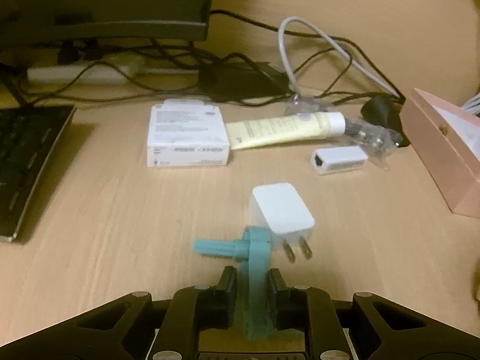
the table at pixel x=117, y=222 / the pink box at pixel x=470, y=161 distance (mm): 343
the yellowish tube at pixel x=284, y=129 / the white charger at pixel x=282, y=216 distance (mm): 119
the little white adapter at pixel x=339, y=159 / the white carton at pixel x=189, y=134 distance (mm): 138
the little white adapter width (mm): 24
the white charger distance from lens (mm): 184
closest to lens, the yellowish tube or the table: table
